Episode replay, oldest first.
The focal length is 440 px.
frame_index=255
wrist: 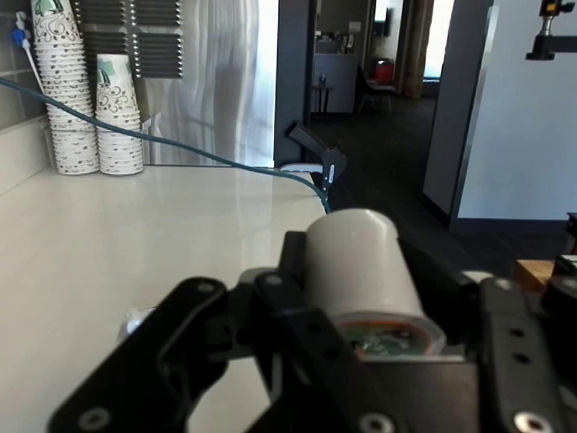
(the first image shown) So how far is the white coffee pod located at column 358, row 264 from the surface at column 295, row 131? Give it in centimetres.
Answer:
88.3cm
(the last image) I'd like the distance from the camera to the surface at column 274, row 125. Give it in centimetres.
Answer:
100.7cm
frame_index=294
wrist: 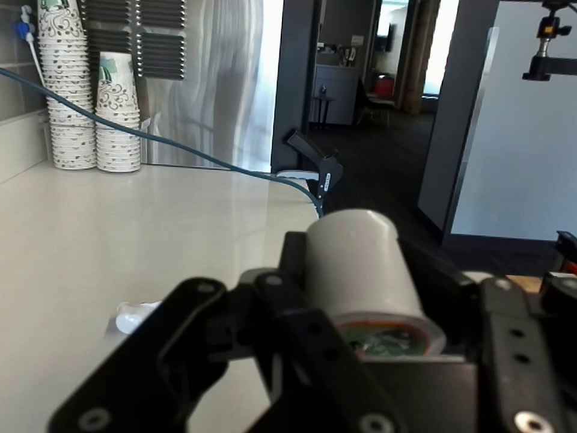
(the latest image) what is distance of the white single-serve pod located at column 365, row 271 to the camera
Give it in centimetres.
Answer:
14.0cm
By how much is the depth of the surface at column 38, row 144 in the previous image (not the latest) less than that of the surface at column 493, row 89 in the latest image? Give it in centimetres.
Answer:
149.7cm
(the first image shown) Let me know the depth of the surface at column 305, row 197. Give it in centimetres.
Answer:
86.2cm
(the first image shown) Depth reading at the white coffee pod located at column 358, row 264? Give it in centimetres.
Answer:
14.3cm
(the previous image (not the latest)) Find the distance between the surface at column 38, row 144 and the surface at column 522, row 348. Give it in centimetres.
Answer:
102.7cm
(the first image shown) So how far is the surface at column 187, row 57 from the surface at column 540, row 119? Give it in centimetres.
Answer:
221.5cm
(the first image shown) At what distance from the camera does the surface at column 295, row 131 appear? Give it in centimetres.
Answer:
100.1cm
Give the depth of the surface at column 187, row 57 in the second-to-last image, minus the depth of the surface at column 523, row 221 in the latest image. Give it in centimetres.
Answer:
-174.8cm
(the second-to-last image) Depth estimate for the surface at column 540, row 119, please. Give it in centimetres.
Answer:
247.6cm
